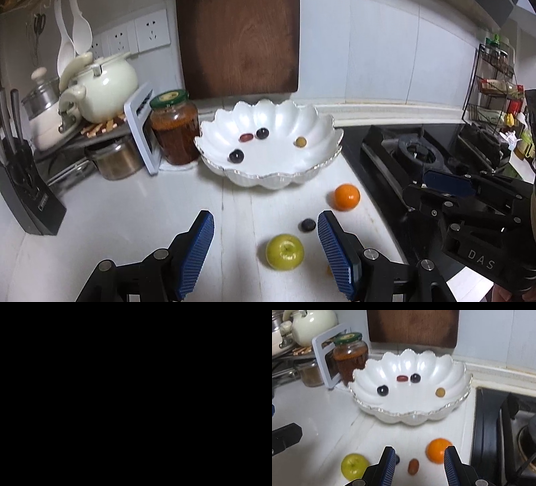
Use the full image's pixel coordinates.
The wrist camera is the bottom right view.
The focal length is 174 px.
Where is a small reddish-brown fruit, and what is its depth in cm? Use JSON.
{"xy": [413, 466], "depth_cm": 26.9}
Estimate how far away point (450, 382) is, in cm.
44.7
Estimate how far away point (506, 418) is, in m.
0.31
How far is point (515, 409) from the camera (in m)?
0.32
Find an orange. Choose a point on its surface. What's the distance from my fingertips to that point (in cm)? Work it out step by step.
Where the fingertips would meet: at (420, 452), depth ≈ 12.9 cm
Orange: at (439, 450), depth ≈ 27.0 cm
Ahead = object depth - fingertip depth = 27.0 - 12.9 = 14.1 cm
Right of the fingertips ≈ 3.0 cm
Down from the fingertips ≈ 3.8 cm
Distance = sqrt(ahead^2 + right^2 + down^2) = sqrt(14.1^2 + 3.0^2 + 3.8^2) = 14.9 cm
